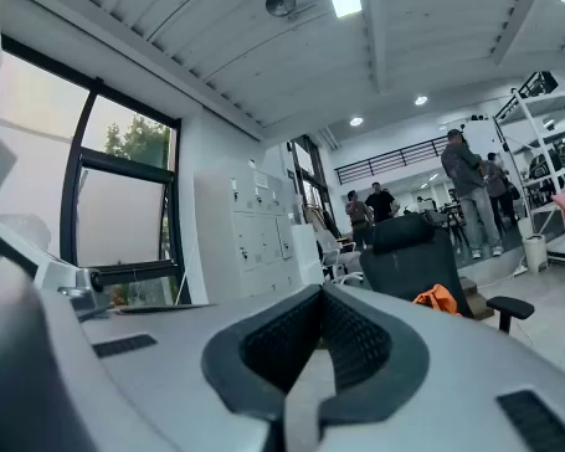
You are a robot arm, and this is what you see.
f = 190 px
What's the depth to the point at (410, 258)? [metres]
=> The point at (410, 258) sits about 0.86 m away.
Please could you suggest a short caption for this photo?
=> Gripper's view of a busy workspace
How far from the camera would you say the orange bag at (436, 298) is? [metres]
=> 0.66 m.
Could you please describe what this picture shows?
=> A wide, tilted view from a gripper shows a bright white room with large dark-framed windows, white lockers, a dark office chair with something orange on it, and several people standing in the background.
